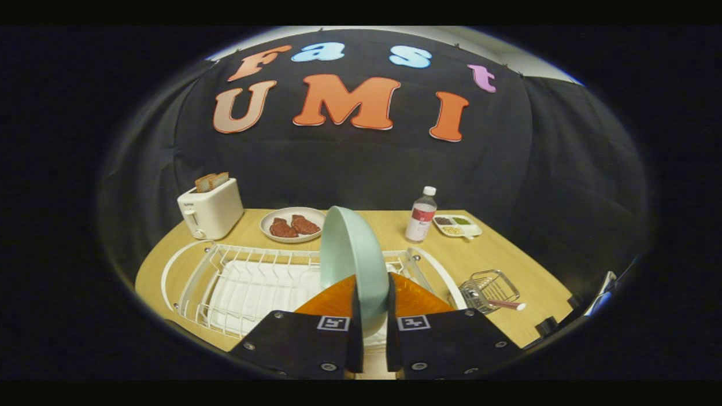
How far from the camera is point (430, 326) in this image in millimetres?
59

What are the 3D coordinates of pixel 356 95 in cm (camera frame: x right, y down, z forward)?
(-1.9, -41.6, 53.9)

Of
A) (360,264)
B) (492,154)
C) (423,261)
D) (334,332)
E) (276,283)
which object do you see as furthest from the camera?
(492,154)

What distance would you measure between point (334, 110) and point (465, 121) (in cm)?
49.9

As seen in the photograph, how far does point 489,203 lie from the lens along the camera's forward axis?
78.1 centimetres

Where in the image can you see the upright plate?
[351, 255]

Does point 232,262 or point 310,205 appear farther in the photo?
point 310,205

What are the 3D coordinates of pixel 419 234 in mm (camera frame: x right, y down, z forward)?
(156, 96, 483)

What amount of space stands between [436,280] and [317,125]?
0.626 metres

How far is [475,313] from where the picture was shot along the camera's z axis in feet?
0.201

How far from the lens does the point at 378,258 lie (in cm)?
11.8

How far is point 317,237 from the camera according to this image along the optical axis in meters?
0.494

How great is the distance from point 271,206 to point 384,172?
0.467 meters

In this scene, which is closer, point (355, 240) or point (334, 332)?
point (334, 332)

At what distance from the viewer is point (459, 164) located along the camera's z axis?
0.685 metres

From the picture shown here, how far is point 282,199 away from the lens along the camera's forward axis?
27.15 inches

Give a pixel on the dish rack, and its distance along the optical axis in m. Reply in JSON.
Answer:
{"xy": [247, 284], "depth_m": 0.298}

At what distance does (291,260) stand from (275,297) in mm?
121
